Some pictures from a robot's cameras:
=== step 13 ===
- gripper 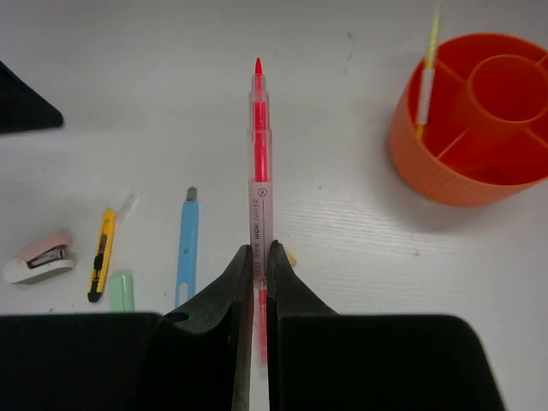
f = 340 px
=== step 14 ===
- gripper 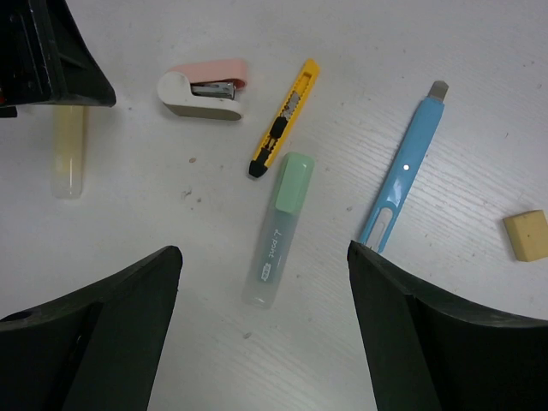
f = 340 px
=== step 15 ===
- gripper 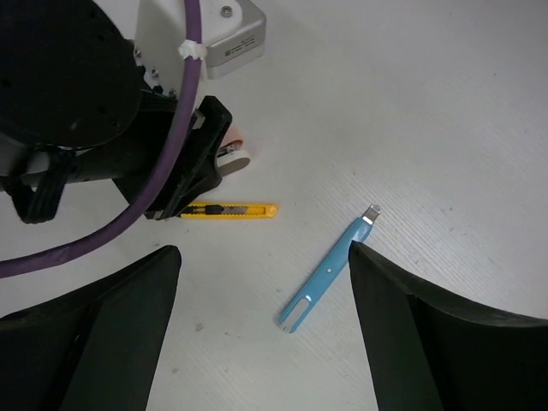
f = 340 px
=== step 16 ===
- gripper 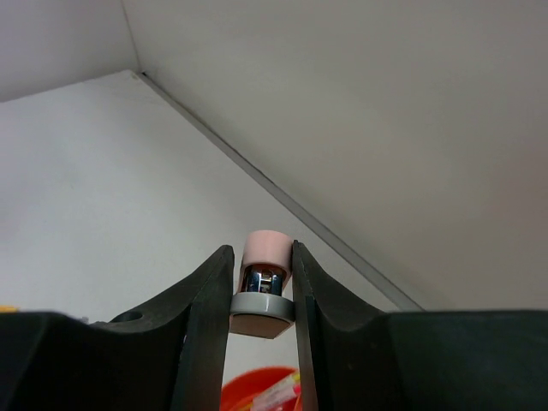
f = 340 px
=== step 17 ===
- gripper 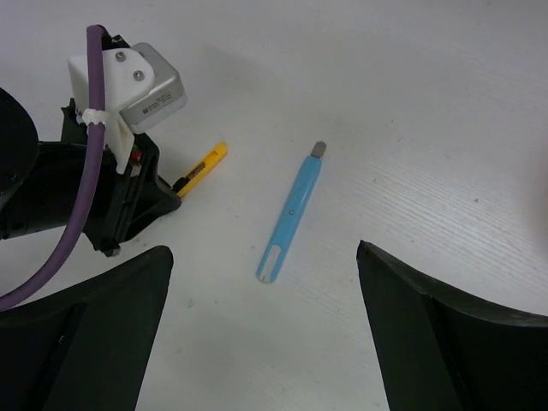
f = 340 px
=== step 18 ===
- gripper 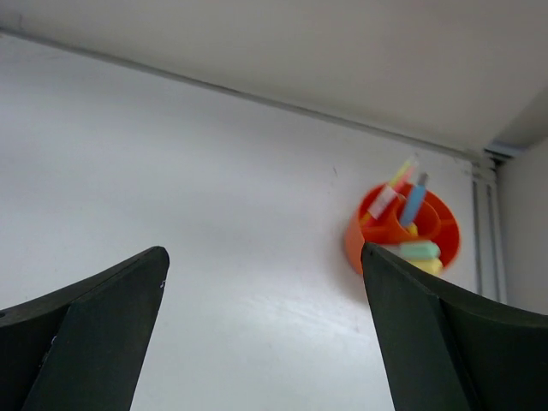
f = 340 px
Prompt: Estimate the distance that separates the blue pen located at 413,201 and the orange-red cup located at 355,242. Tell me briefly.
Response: roughly 9.6 cm

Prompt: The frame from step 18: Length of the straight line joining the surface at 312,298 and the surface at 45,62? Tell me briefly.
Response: Just about 70.8 cm.

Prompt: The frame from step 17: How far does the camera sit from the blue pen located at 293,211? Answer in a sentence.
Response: That's 31.6 cm.

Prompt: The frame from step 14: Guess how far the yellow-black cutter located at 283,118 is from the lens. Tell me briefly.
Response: 25.7 cm.

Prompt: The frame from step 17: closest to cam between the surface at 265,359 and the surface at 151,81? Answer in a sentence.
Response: The surface at 151,81 sits closer.

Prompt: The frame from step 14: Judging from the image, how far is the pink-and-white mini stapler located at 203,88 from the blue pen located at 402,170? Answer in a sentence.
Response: My estimate is 16.0 cm.

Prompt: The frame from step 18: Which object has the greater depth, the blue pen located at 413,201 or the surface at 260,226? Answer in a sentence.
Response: The surface at 260,226 is the more distant one.

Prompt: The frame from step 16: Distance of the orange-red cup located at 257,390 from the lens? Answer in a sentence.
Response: I'd estimate 31.5 cm.

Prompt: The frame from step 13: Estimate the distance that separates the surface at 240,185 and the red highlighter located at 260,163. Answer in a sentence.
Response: It comes to 25.4 cm.

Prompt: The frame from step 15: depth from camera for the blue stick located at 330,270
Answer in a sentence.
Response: Its depth is about 30.7 cm.

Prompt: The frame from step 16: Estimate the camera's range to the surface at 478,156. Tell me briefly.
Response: Estimated at 31.6 cm.

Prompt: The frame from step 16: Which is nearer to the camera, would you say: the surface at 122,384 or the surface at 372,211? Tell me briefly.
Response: The surface at 122,384.

